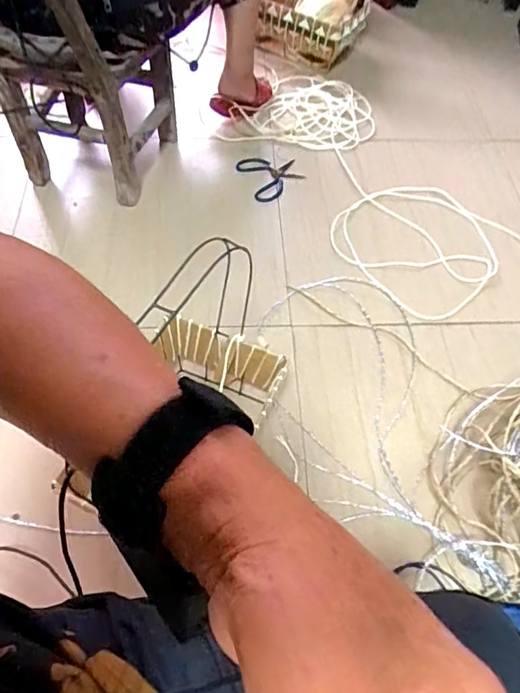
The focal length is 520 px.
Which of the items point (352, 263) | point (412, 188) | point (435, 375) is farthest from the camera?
point (412, 188)

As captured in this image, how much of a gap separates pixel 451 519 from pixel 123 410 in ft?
2.65

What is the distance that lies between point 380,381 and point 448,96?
881 millimetres

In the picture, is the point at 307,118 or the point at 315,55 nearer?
the point at 307,118

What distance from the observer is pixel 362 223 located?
47.76 inches

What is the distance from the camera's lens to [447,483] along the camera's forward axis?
865mm

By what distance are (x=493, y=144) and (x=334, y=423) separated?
3.031 ft

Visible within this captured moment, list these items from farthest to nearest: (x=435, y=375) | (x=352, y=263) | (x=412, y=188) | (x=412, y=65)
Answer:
(x=412, y=65) > (x=412, y=188) > (x=352, y=263) > (x=435, y=375)

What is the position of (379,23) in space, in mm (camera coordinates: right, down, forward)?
(419, -1137, 1819)

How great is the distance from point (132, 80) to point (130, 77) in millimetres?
28

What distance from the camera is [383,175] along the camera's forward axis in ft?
4.39

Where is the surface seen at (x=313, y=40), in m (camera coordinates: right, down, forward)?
(0.157, -0.905, 1.527)

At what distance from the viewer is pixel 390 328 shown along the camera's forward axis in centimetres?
106.7

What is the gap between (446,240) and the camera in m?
1.19

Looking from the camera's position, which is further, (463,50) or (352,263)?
(463,50)

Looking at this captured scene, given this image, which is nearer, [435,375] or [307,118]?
[435,375]

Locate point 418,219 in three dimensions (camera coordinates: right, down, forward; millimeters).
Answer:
(374, -300, 1220)

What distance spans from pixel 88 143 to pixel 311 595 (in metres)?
1.20

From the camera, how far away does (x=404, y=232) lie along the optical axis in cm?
119.2

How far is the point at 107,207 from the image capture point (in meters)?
1.18

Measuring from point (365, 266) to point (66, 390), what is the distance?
102.5cm

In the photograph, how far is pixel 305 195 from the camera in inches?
49.40

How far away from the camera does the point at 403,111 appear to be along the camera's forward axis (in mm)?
1428
